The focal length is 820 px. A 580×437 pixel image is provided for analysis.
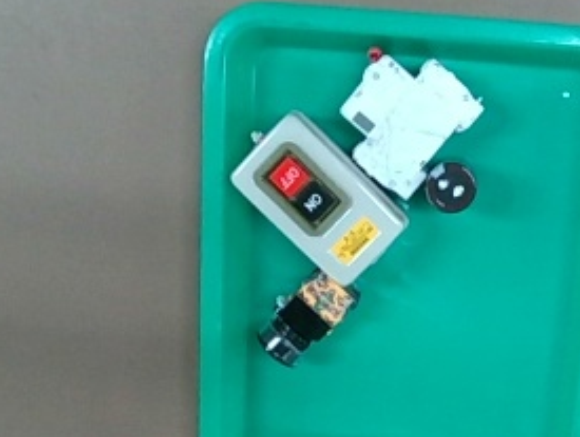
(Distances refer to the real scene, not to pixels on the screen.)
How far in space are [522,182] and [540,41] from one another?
90mm

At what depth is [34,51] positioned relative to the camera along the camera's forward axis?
56.7 cm

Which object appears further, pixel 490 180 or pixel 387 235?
pixel 490 180

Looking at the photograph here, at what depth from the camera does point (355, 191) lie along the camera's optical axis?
490 mm

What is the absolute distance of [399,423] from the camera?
0.559 m

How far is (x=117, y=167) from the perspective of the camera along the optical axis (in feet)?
1.866

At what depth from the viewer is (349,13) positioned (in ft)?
1.668

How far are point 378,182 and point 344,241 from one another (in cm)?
4.5

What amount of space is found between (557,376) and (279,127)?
0.813 ft

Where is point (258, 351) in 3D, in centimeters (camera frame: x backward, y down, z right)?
(-56.8, 9.2, -2.0)

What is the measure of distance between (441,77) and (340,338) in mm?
188

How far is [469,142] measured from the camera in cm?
52.4

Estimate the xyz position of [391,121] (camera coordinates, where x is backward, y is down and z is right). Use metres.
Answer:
(-0.497, -0.058, 0.062)

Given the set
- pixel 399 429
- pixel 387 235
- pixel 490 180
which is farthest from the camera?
pixel 399 429

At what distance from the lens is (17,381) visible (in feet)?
1.982

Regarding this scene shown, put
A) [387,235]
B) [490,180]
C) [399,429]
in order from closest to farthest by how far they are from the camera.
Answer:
[387,235] < [490,180] < [399,429]

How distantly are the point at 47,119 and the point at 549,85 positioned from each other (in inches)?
12.83

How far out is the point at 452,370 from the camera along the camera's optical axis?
21.51 inches

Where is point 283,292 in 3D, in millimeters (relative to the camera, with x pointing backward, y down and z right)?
(-558, 51, -3)

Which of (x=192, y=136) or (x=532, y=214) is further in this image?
(x=192, y=136)

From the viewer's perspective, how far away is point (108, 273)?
58.1 cm

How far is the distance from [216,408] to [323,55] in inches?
9.46
